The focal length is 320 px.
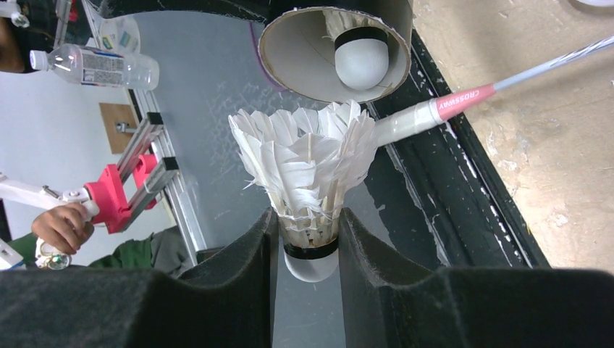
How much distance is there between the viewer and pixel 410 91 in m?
0.32

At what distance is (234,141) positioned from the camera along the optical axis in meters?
0.51

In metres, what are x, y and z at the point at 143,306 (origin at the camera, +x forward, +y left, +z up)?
(0.031, 0.017, -0.013)

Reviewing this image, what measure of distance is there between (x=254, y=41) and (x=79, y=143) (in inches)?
91.75

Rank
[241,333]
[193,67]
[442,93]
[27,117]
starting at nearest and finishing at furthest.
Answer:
[241,333] < [442,93] < [193,67] < [27,117]

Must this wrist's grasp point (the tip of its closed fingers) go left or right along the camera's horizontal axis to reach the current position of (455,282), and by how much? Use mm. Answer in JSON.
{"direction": "right", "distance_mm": 17}

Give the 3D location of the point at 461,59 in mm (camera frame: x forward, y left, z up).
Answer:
(286, -136, 110)

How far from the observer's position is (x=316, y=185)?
11.8 centimetres

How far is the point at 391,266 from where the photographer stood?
78 millimetres

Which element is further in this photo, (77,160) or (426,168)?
(77,160)

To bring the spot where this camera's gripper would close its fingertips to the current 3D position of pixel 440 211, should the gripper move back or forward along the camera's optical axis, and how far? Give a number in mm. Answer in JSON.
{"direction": "forward", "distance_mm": 164}

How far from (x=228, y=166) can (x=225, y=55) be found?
17.8 centimetres

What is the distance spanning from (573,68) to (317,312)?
0.39m

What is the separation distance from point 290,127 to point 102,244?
1.73 metres

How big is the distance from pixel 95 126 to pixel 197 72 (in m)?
2.26

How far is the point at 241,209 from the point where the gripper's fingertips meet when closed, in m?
0.40

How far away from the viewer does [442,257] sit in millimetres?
316

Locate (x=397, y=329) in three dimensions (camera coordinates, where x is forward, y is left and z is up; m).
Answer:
(0.051, -0.014, -0.025)

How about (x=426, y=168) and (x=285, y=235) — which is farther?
(x=426, y=168)

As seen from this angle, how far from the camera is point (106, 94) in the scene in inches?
97.10

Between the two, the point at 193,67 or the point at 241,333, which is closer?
the point at 241,333

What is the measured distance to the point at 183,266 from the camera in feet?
2.82

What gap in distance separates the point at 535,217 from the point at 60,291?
318mm

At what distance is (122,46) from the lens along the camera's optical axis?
2.183 ft

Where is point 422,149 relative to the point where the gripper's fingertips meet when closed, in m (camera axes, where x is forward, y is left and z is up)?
(0.167, -0.112, 0.045)

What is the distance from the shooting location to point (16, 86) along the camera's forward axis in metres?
2.06

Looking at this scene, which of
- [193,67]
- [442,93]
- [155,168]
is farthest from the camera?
[155,168]
